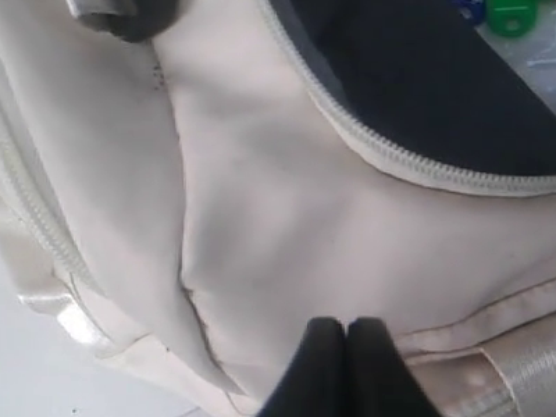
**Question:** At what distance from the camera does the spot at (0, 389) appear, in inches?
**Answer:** 13.5 inches.

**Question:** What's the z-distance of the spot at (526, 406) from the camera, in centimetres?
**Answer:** 14.5 centimetres.

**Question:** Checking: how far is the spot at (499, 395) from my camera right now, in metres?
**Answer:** 0.147 metres.

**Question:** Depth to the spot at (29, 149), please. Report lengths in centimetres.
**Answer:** 17.4 centimetres.

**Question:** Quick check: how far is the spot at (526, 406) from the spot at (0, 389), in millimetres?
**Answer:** 275 millimetres.

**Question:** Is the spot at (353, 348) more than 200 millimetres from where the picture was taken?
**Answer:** No.

